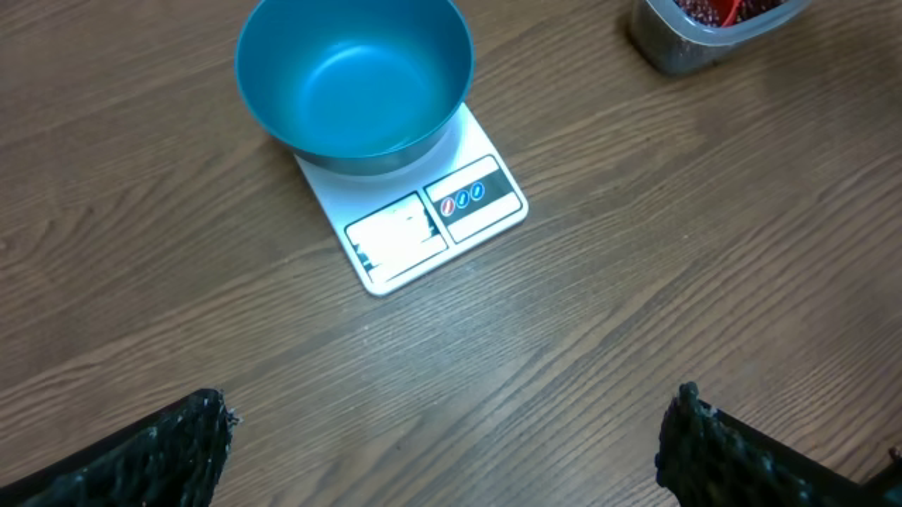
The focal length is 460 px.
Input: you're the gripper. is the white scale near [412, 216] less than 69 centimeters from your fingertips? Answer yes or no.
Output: Yes
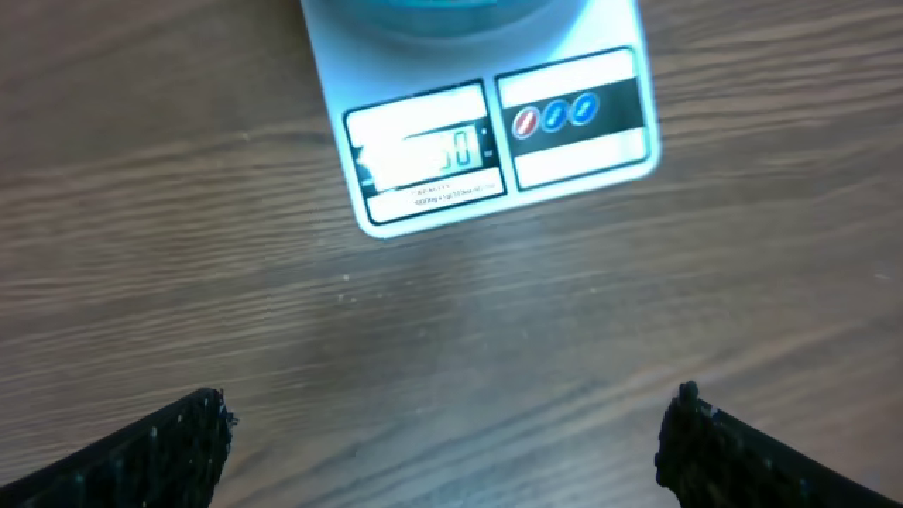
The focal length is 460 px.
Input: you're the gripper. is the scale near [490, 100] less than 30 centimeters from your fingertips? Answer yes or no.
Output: Yes
